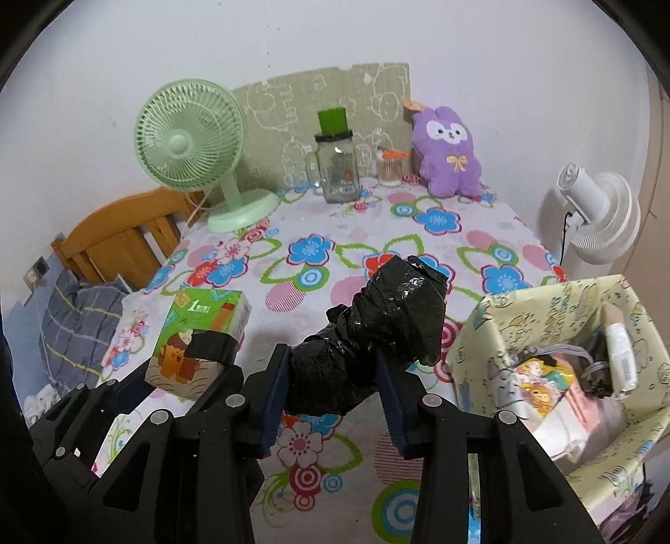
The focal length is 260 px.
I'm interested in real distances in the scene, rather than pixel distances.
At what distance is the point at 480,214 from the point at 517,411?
0.406m

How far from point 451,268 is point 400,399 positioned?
10.91 inches

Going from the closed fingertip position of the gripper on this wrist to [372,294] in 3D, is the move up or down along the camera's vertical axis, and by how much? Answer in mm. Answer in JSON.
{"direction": "up", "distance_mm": 33}

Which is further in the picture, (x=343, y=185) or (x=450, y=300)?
(x=343, y=185)

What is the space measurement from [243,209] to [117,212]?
52.7 centimetres

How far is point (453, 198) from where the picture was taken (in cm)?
45.6

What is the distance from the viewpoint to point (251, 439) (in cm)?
6.3

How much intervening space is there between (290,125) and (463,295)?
51.1 centimetres

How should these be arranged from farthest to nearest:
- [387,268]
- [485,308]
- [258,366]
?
[258,366], [485,308], [387,268]

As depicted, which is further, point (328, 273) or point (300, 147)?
point (300, 147)

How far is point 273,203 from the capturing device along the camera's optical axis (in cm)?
52.2

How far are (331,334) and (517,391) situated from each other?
10.4cm

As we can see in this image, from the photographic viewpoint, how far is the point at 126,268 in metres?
0.750

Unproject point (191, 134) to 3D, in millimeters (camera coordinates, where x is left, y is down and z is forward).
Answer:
(225, -242, 311)

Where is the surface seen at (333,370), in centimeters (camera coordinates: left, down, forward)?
(0.0, 3.8, 11.3)

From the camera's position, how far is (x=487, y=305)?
14.3 cm

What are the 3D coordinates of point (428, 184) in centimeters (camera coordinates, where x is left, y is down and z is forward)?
(-21.1, -22.9, 51.5)

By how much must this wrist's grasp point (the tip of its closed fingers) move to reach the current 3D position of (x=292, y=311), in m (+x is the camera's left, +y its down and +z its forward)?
(0.049, -0.007, 0.175)

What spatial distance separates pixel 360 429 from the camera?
0.194 metres

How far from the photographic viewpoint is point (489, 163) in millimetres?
529

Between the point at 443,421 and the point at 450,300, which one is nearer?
the point at 443,421

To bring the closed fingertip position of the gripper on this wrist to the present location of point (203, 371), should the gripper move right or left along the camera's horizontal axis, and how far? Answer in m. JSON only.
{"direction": "left", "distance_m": 0.071}

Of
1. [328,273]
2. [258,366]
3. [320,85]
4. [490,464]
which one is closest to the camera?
[490,464]

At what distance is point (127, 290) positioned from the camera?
755 mm

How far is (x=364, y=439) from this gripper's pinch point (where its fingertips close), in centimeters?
11.0

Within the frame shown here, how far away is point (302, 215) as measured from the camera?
0.481m

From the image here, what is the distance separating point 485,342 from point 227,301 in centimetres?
15.9
